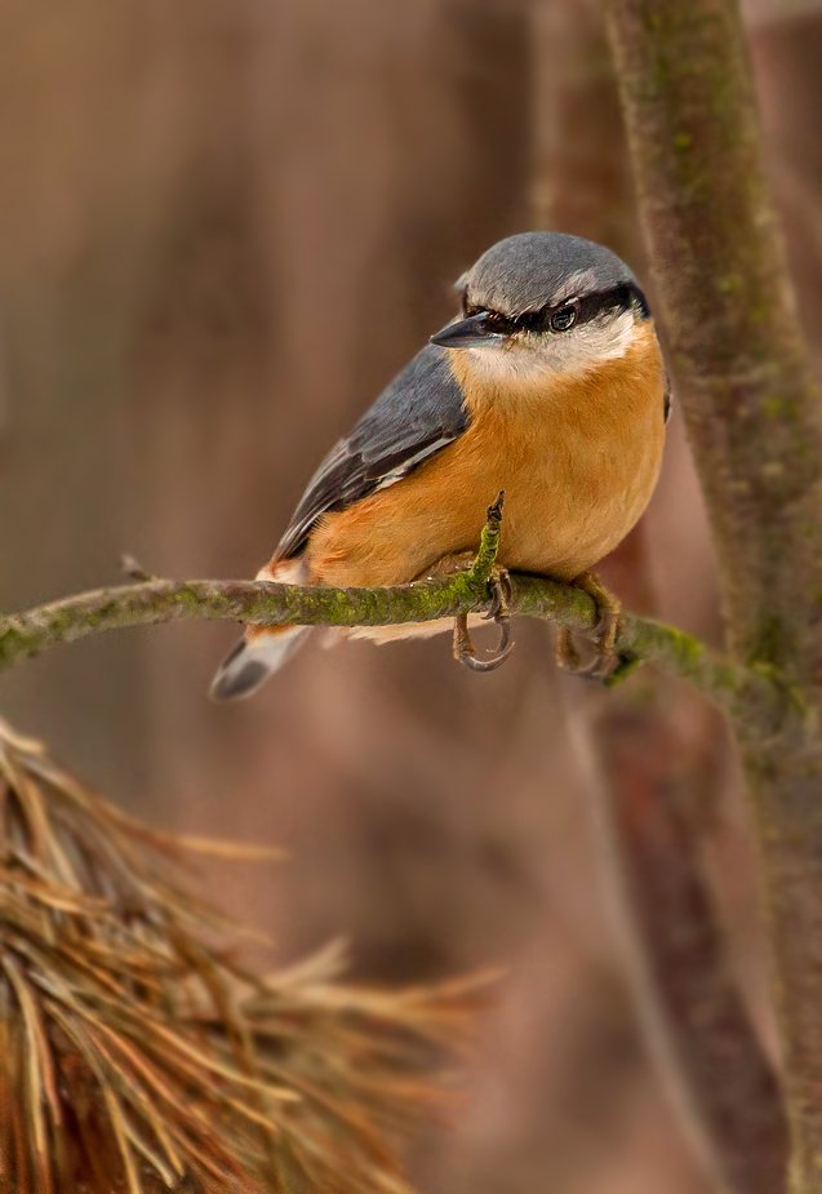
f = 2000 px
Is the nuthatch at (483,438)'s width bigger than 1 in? yes
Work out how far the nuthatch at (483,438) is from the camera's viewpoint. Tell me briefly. Looks like 15.1 in.
